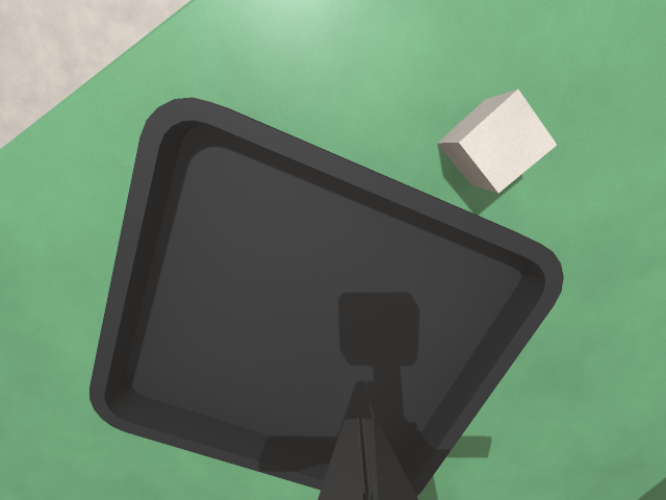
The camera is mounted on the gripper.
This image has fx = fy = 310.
sensor-to-tray at pixel (303, 302) distance ... 17 centimeters
3D distance between the tray at pixel (303, 302) and the cube at pixel (497, 142) ... 11 centimeters
camera-to-pixel (637, 132) distance ... 14 centimeters
camera range to pixel (504, 369) ... 16 centimeters
the cube at pixel (497, 142) camera range ... 12 centimeters
pixel (87, 180) camera distance ... 15 centimeters
pixel (366, 338) camera depth ... 17 centimeters
